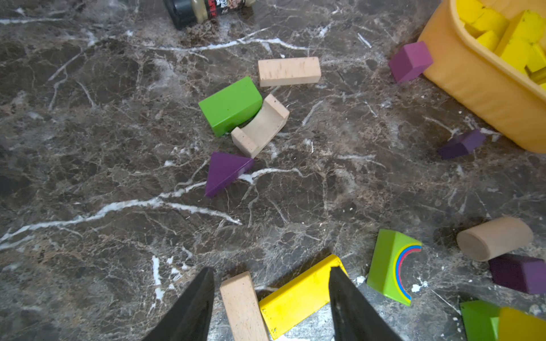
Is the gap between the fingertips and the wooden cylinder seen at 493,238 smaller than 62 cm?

yes

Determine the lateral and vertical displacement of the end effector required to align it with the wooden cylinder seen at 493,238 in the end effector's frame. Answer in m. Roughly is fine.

right by 0.23 m, down by 0.06 m

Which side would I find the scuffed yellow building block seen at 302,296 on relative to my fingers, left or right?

right

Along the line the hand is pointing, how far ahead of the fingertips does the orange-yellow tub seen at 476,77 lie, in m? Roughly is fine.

around 0.17 m

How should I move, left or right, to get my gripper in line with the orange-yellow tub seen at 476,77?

right

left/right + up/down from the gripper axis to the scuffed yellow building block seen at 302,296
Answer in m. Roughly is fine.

right by 0.03 m, down by 0.10 m

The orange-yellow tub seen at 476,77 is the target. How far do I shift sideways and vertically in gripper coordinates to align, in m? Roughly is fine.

right by 0.23 m, up by 0.08 m

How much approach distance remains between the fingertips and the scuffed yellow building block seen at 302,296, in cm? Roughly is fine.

around 5 cm

